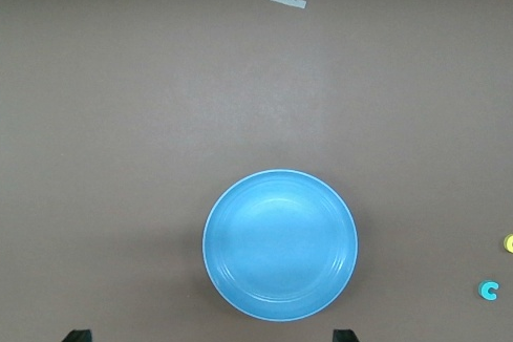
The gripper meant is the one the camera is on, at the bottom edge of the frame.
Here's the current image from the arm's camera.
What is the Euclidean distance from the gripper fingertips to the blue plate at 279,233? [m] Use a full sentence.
The blue plate at 279,233 is located 0.380 m from the end effector's fingertips.
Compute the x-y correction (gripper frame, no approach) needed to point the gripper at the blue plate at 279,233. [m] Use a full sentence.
The in-plane displacement from the gripper axis to the blue plate at 279,233 amounts to 0.063 m to the right and 0.035 m down.
